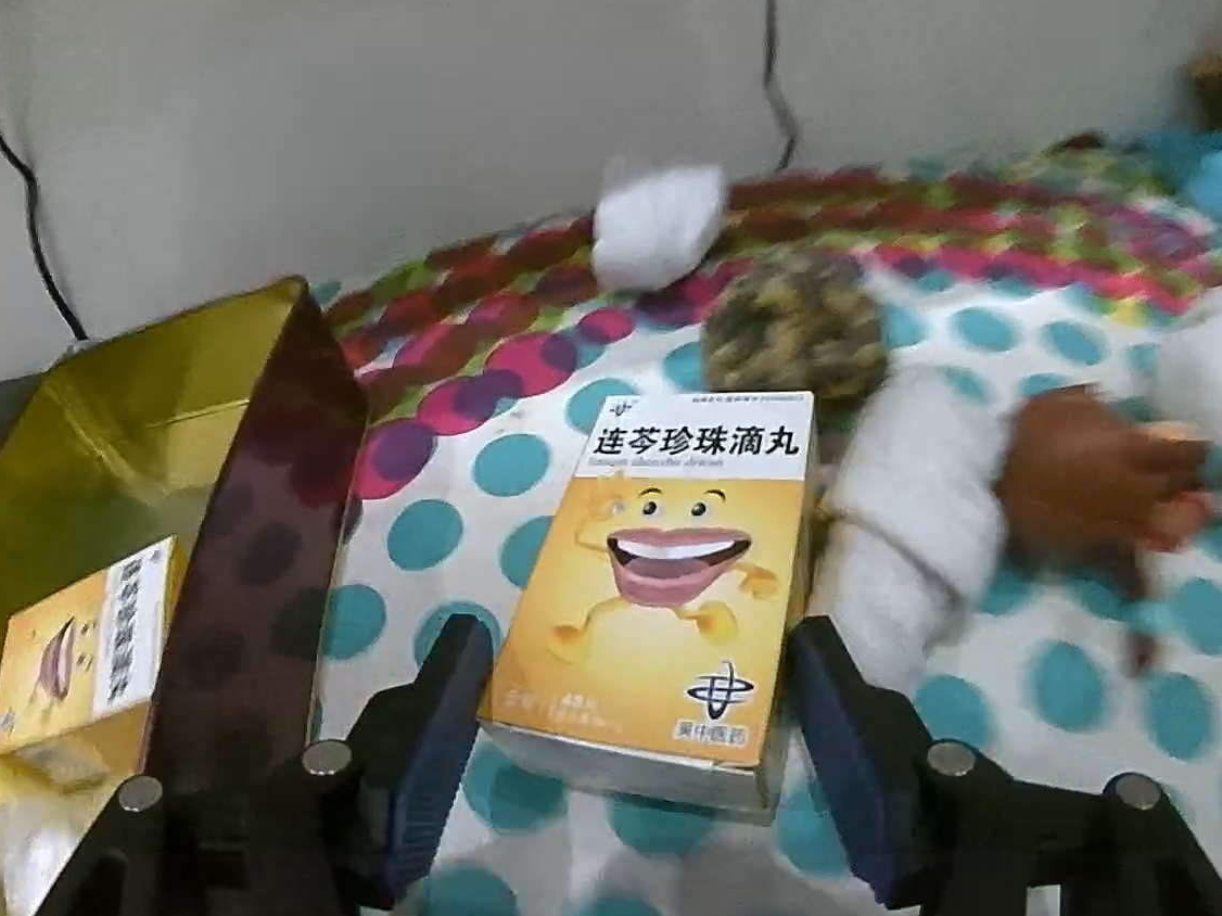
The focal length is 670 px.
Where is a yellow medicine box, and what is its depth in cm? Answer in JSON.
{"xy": [683, 569], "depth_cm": 12.7}
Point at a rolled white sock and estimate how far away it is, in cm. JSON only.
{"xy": [921, 525], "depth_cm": 12.5}
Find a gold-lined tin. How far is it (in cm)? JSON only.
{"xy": [107, 395], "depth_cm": 21.9}
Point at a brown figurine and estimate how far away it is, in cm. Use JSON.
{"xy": [1084, 482], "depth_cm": 12.6}
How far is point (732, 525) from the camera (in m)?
0.13
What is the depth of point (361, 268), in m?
0.30
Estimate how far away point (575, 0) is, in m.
0.23
